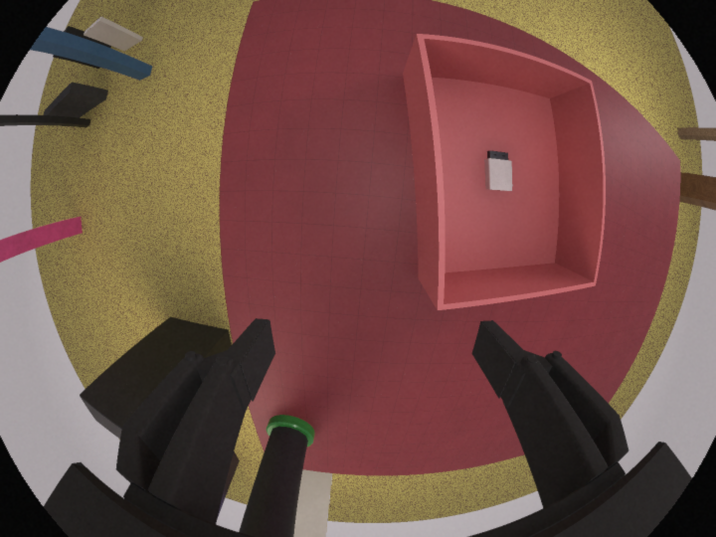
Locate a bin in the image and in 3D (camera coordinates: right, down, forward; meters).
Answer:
(548, 173), at (0.249, -0.124, 0.236)

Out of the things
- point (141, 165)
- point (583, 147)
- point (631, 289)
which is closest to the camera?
point (583, 147)

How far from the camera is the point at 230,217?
0.268 metres

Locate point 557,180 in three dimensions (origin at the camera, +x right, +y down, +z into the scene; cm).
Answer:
(26.7, -11.8, 23.8)

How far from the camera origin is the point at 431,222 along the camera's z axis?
20.5 cm

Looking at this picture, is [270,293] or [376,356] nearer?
[270,293]

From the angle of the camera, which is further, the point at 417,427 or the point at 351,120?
the point at 417,427

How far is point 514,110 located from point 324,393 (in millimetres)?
477

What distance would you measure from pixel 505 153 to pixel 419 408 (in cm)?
39.2

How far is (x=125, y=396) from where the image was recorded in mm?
588

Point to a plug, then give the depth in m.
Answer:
[498,171], 0.230 m

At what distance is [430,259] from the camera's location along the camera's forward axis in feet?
0.726

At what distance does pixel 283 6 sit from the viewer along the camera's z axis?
0.179 meters

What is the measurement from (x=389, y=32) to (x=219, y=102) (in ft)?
3.661

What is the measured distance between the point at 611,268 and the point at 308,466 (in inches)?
29.40

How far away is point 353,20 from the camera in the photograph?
0.190 m

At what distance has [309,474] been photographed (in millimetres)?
917

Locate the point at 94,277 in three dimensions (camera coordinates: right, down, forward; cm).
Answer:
(-216.9, 7.8, 118.4)

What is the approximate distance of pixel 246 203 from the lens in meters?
0.263
